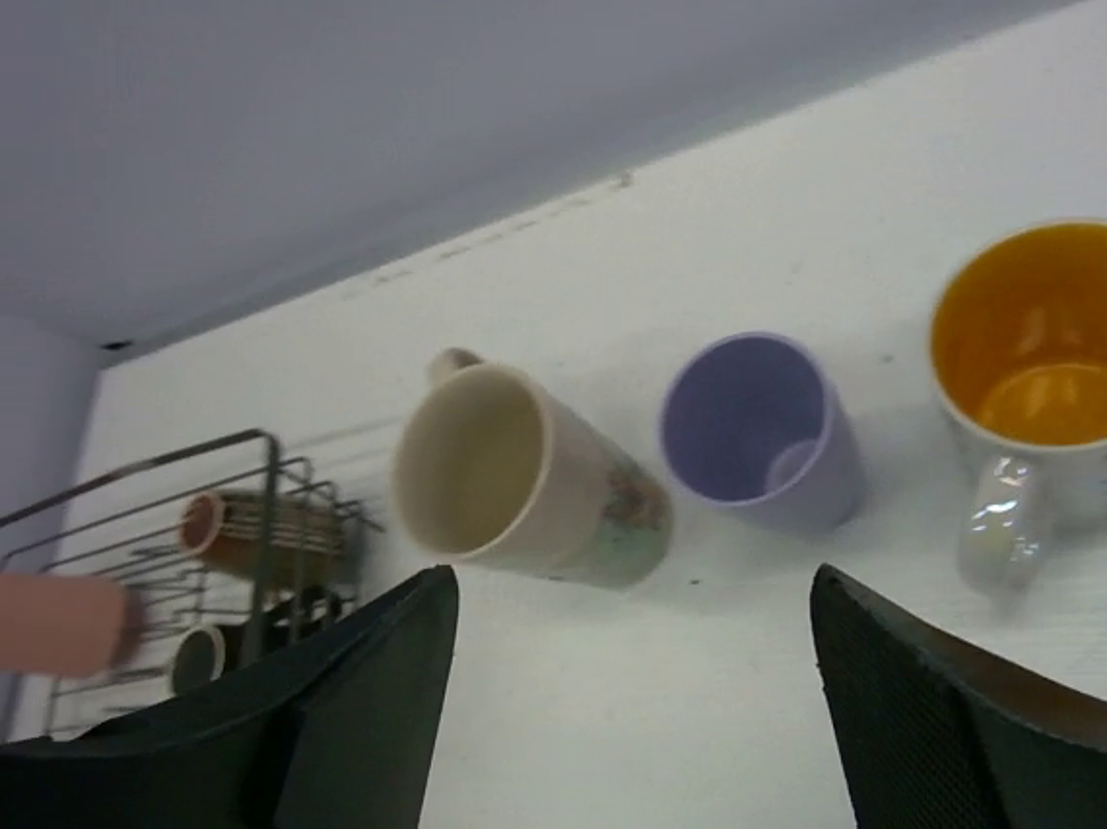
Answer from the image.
### If only the right half of the picture were blacked out, would the dish rack located at x=123, y=517 be mostly blacked out too?
(a) no
(b) yes
a

### Suppose you stand behind the camera facing the same way. Which shoulder, right or left, is the dish rack located at x=123, y=517 closer to?
(a) right
(b) left
b

